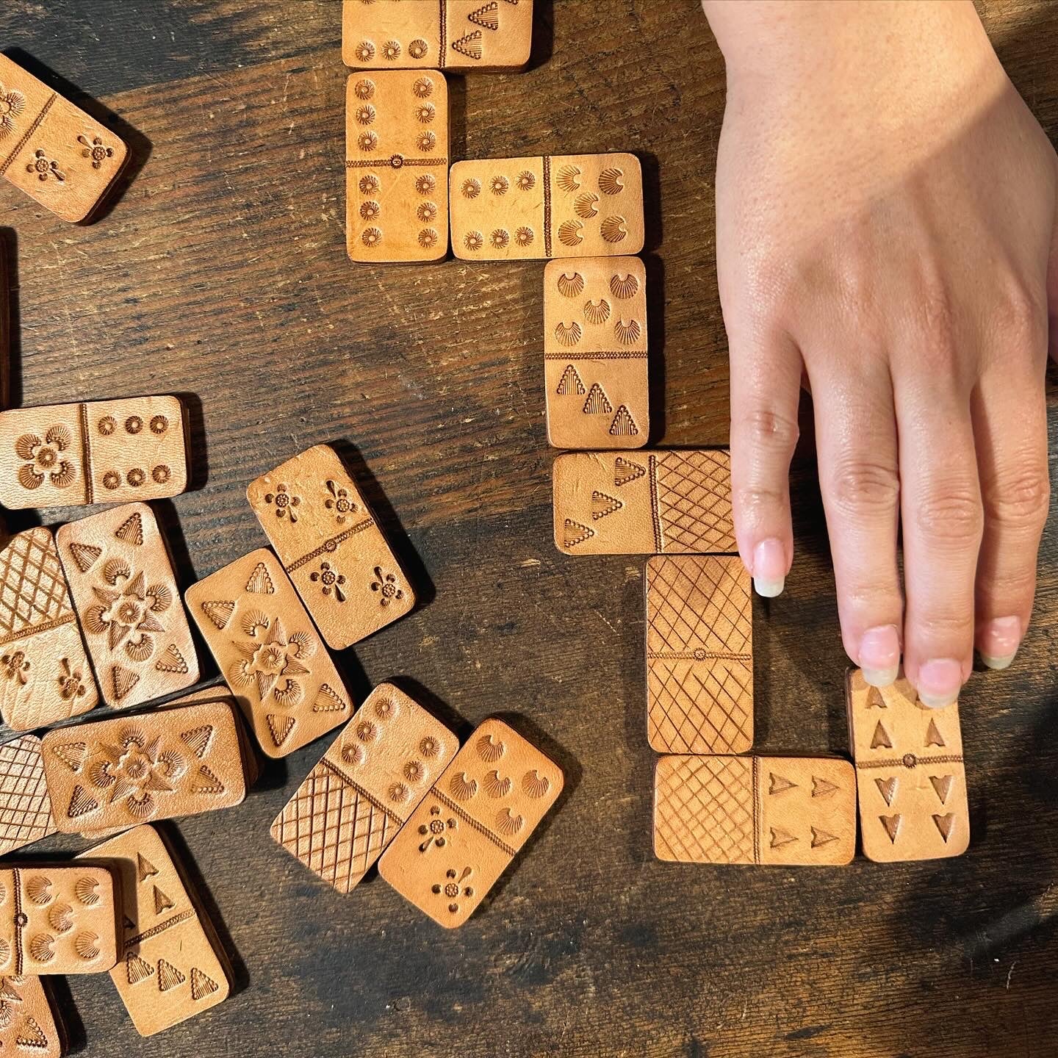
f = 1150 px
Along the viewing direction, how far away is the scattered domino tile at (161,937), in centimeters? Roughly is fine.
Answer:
28
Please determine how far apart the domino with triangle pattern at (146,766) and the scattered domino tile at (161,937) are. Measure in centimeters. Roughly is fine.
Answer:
4
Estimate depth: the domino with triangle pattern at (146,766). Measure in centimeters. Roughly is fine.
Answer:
28
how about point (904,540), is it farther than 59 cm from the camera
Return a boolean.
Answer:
false
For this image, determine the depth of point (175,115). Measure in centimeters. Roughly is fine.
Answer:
29
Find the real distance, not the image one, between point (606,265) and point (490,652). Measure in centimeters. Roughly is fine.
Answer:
10
